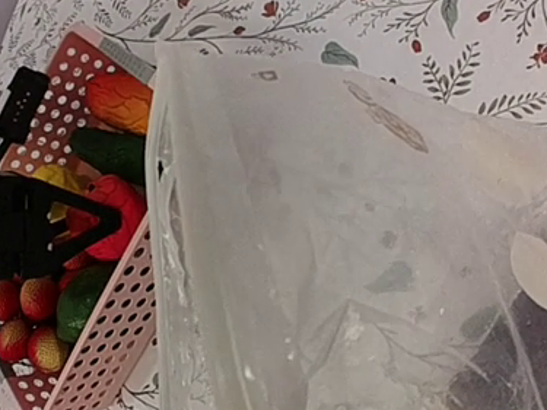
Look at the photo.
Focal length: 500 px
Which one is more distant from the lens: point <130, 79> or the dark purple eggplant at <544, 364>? I think point <130, 79>.
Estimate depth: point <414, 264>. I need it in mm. It's roughly 271 mm from the lens.
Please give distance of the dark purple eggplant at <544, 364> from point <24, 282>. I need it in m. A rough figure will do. I get 0.40 m.
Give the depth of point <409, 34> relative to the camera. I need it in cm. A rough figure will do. Roughly 32 cm from the viewpoint.
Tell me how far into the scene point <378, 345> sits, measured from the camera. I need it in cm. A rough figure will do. It's 26 cm away.
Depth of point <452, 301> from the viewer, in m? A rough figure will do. 0.26 m, roughly.
